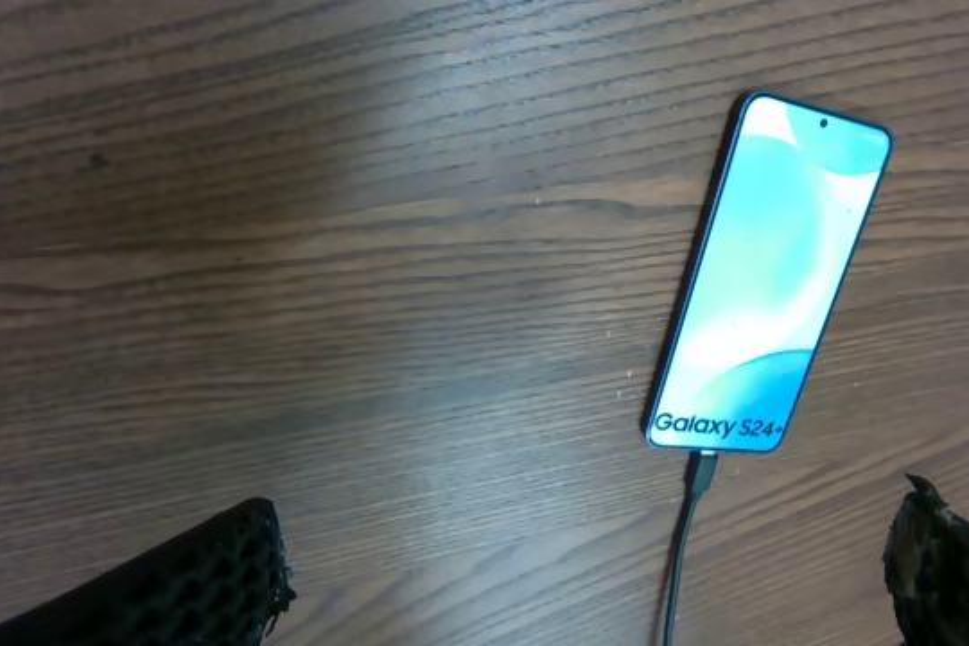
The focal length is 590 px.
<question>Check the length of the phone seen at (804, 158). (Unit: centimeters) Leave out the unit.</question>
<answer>15.5</answer>
